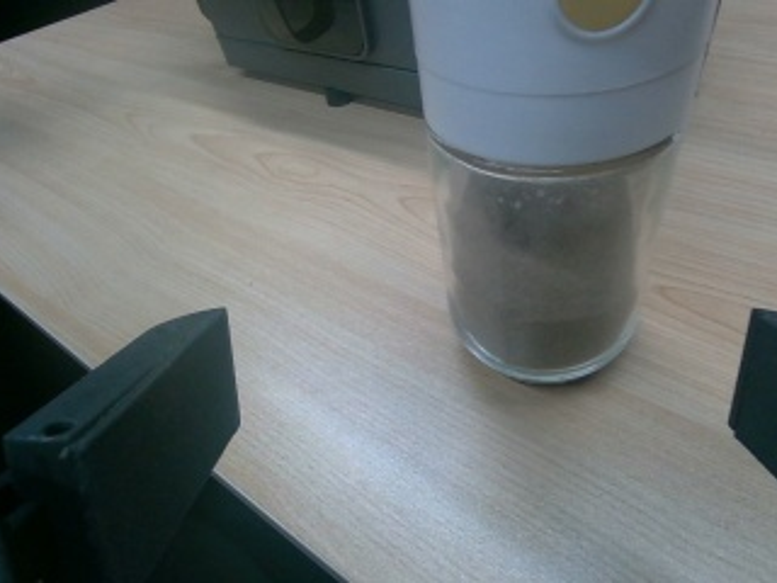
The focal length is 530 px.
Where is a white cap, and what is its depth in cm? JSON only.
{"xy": [552, 91], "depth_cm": 9.0}
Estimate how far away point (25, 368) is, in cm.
20.3
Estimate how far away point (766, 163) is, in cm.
23.0
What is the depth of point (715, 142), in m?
0.245
